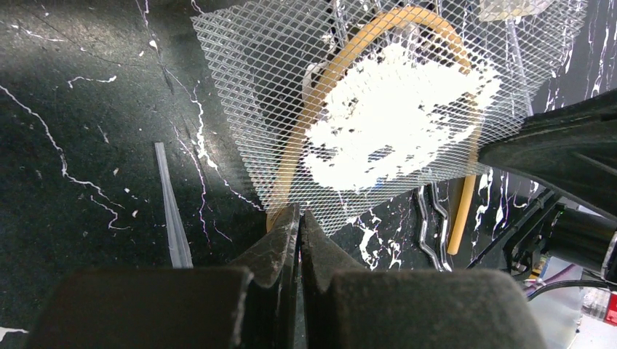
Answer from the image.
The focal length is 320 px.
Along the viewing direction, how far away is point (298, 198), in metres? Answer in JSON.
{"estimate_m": 0.149}
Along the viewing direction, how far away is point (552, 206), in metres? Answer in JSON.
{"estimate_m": 0.365}
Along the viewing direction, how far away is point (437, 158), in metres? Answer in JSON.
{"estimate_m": 0.159}
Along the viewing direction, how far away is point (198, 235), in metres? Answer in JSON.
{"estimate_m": 0.129}
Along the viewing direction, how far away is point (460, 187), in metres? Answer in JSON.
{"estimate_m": 0.245}
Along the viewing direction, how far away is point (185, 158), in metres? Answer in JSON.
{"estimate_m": 0.119}
